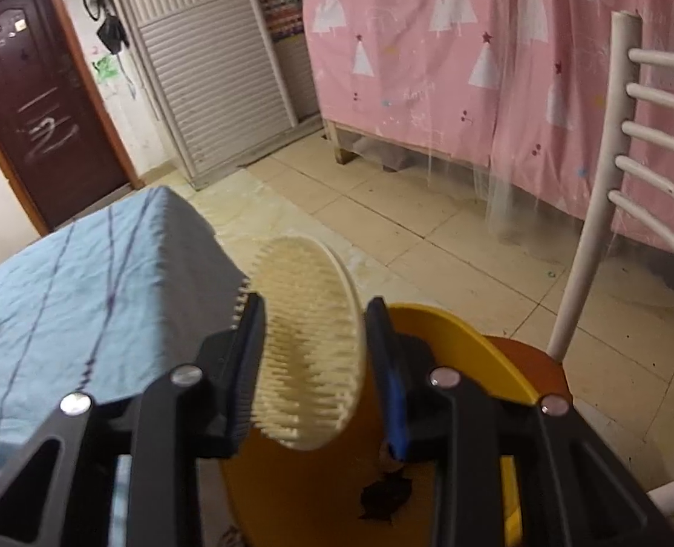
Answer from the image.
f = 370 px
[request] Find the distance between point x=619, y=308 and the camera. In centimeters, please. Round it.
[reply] about 89 centimeters
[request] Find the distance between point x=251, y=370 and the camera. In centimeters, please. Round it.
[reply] about 9 centimeters
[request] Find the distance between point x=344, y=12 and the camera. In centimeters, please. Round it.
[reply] about 124 centimeters
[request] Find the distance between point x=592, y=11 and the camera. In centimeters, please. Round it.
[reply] about 61 centimeters
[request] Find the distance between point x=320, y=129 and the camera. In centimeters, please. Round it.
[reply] about 231 centimeters
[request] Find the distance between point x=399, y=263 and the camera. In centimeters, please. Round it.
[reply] about 127 centimeters
